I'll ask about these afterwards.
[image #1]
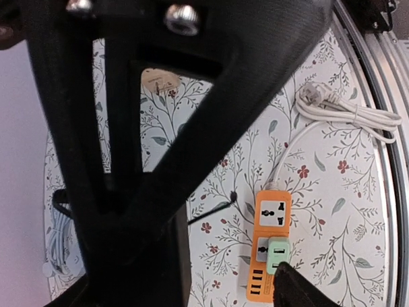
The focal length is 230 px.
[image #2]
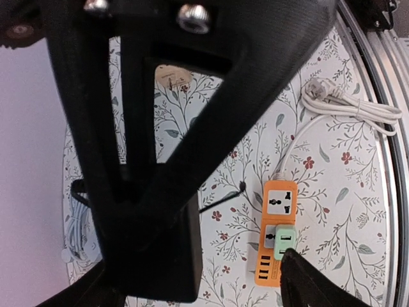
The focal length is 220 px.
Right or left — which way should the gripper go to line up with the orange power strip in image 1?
right
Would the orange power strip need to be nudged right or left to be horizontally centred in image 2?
left
